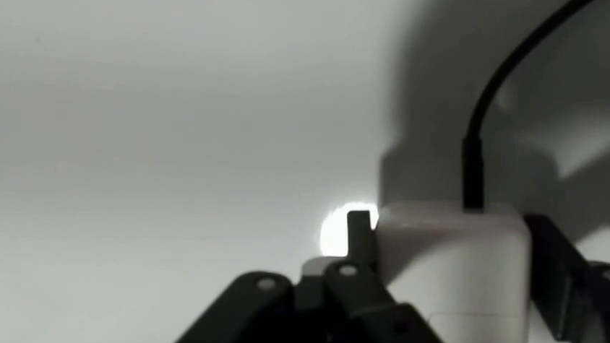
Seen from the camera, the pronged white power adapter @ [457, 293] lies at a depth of 14.7 centimeters.
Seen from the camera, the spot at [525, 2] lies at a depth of 14.4 centimeters.
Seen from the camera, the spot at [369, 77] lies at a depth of 16.7 centimeters.
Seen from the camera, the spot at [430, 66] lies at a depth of 15.9 centimeters.
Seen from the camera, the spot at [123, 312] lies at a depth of 24.5 centimeters.
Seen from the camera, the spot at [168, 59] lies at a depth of 19.4 centimeters.
